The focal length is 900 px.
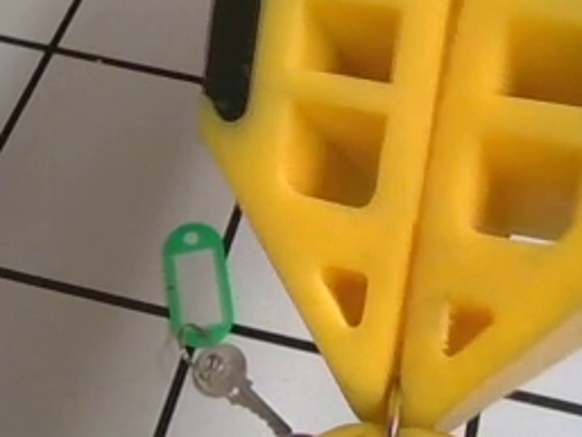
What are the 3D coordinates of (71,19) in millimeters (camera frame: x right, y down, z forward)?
(-94, -86, 390)

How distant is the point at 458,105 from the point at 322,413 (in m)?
0.231

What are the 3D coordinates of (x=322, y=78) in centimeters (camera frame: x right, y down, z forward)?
(0.3, -1.5, 9.2)

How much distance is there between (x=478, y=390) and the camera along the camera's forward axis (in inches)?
3.56

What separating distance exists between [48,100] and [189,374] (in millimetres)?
132

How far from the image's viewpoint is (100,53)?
38.1 centimetres

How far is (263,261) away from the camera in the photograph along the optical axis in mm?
333

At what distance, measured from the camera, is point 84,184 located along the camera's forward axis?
1.152 ft

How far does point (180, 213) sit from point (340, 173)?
24.5 centimetres

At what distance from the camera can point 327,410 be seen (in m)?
0.306

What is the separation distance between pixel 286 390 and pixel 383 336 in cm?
22.4

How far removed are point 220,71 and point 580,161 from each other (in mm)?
39

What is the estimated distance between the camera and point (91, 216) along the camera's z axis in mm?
345

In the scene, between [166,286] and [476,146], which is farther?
[166,286]

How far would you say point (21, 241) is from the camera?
341 millimetres

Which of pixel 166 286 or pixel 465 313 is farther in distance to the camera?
pixel 166 286

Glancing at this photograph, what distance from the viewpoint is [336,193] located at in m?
0.103

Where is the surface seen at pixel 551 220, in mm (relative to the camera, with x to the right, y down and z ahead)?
(29, 0, 97)

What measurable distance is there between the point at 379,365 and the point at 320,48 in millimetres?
34

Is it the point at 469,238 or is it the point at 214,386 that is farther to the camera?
the point at 214,386

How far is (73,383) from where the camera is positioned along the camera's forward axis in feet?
1.033
